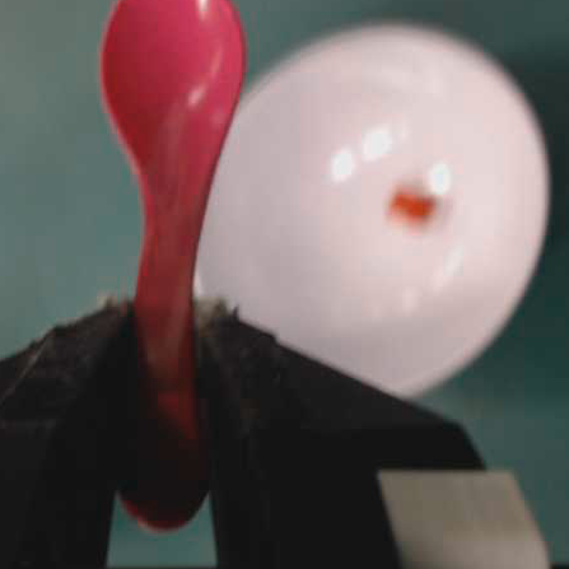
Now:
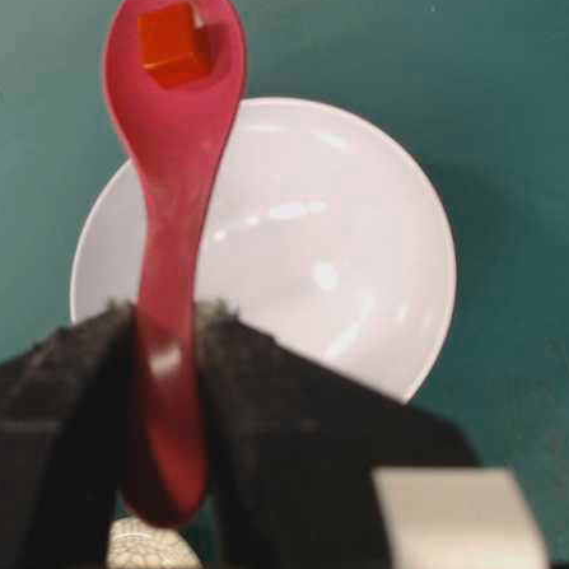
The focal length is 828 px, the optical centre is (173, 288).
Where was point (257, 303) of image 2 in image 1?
[392, 241]
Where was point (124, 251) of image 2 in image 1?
[251, 216]
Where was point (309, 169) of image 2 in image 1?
[413, 99]
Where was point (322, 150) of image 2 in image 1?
[418, 78]
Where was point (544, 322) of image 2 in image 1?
out of view
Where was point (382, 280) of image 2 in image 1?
[502, 194]
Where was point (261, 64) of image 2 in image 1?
[369, 2]
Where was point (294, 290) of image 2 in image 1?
[424, 221]
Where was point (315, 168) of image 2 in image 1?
[417, 97]
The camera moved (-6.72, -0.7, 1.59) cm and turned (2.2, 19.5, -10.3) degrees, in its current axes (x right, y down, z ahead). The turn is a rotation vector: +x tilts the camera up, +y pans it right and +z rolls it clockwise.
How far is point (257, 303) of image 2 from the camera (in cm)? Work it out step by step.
Same point in image 1: (392, 241)
Lens distortion: small
Corrected for the turn = (392, 241) rotated by (-2.2, -19.5, 10.3) degrees = (108, 288)
Disparity in x = 108 - 257 = -149 px
Pixels from centre = 108 - 173 = -65 px
Depth = (focal length * move right - pixels from centre * move ahead) / disparity = (828 * (-6.72) - (-65) * 1.59) / (-149) = (-5564.16 - (-103.35)) / (-149) = -5460.81 / (-149) = 36.6 cm
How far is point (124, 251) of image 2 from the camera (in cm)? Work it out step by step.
Same point in image 1: (251, 216)
Lens distortion: small
Corrected for the turn = (251, 216) rotated by (-2.2, -19.5, 10.3) degrees = (-24, 236)
Disparity in x = -24 - 124 = -148 px
Pixels from centre = -24 - 173 = -197 px
Depth = (focal length * move right - pixels from centre * move ahead) / disparity = (828 * (-6.72) - (-197) * 1.59) / (-148) = (-5564.16 - (-313.23)) / (-148) = -5250.93 / (-148) = 35.5 cm
